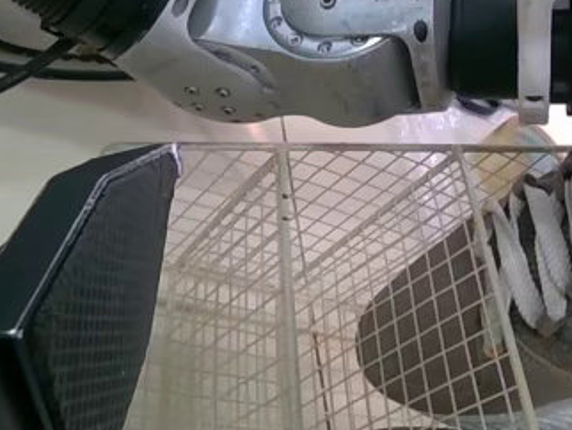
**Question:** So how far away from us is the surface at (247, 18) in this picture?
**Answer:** 23.5 centimeters

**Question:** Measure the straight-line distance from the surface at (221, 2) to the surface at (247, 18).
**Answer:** 1.2 centimeters

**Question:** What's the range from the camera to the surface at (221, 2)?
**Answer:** 23.9 centimeters

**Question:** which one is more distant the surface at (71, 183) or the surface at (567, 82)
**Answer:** the surface at (567, 82)

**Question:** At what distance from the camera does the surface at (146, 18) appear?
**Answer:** 23.6 centimeters

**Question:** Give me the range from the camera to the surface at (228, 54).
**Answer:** 24.1 centimeters

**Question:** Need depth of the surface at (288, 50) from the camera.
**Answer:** 22.8 centimeters

